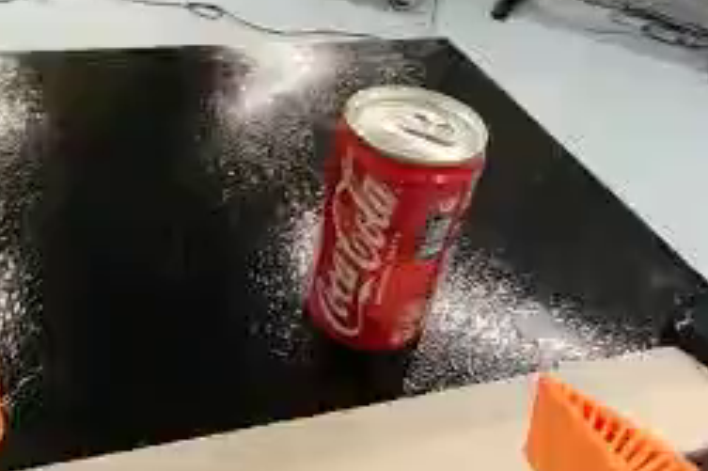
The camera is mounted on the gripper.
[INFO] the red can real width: 52 mm.
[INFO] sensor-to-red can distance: 253 mm.
